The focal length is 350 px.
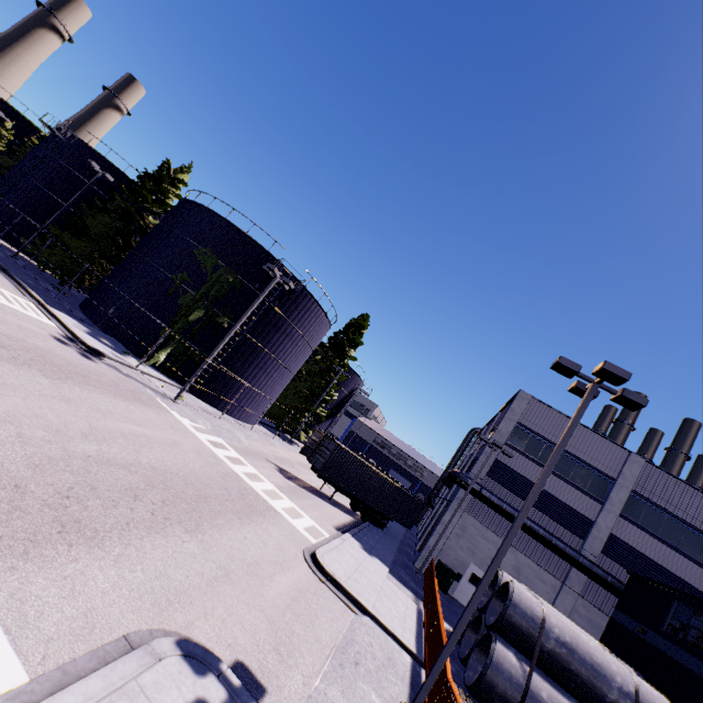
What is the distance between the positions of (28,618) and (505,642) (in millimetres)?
14120

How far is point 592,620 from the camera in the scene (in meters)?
21.7

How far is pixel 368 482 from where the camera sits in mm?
26547

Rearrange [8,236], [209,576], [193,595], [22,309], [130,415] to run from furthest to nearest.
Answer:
[8,236] > [22,309] > [130,415] > [209,576] > [193,595]

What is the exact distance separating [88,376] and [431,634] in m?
17.2

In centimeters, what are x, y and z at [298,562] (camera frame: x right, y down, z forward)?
(-188, 746, 1241)

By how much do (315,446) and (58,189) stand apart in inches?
1398

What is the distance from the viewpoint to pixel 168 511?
9.74 metres

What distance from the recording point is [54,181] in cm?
3434

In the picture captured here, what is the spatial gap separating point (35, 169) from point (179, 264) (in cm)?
2273

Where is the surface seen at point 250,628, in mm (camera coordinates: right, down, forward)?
(-2194, 6054, 7672)

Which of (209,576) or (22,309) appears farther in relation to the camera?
(22,309)

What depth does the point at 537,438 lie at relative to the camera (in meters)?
26.1

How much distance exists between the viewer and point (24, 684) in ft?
13.4

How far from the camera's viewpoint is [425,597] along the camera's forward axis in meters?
17.9

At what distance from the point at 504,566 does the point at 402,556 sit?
22.3ft

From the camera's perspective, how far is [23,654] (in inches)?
174

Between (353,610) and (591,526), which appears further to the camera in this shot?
(591,526)

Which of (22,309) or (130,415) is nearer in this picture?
(130,415)

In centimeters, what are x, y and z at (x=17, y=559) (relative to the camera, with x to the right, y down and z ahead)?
(-523, 325, 550)

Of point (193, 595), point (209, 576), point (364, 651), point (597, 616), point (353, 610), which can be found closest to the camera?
point (193, 595)

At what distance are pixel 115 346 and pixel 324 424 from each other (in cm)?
3078

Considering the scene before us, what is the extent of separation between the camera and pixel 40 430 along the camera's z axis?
359 inches
